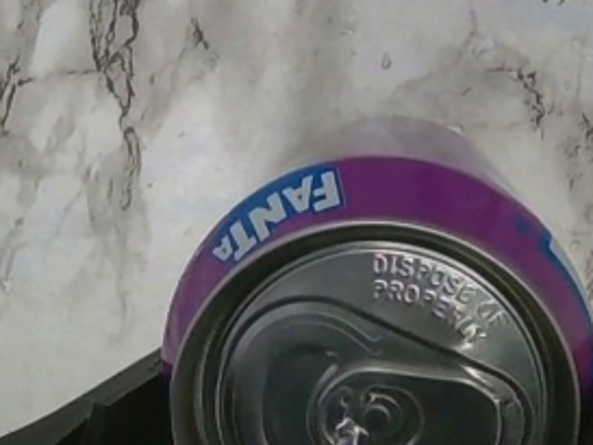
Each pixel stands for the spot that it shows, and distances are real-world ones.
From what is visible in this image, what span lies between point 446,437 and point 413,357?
0.038ft

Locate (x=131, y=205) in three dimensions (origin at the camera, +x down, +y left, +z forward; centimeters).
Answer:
(-0.4, 4.2, 23.0)

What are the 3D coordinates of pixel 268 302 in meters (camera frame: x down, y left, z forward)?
(0.010, 0.003, 0.112)

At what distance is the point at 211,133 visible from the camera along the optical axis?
0.735 feet

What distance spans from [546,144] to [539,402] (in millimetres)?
120

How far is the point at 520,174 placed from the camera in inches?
8.48

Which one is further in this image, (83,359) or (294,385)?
(83,359)

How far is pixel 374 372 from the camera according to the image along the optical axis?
11.0 cm

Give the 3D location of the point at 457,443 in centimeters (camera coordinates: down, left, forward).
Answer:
(2.9, -2.1, 10.9)

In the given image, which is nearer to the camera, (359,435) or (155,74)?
(359,435)

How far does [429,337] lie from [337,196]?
23mm

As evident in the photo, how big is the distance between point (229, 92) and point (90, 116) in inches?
1.42

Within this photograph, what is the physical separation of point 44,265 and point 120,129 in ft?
0.14

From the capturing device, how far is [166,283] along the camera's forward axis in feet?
0.77

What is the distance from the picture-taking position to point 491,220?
11.3cm

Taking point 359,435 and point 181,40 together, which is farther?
point 181,40

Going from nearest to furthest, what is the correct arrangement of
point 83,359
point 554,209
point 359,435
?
point 359,435 < point 554,209 < point 83,359

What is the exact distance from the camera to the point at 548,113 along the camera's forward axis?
0.21 metres

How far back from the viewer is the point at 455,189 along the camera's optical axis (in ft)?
0.38

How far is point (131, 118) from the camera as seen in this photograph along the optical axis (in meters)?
0.23

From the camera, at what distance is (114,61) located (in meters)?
0.22

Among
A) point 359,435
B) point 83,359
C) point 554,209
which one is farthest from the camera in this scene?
point 83,359

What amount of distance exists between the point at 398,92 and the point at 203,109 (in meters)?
0.05
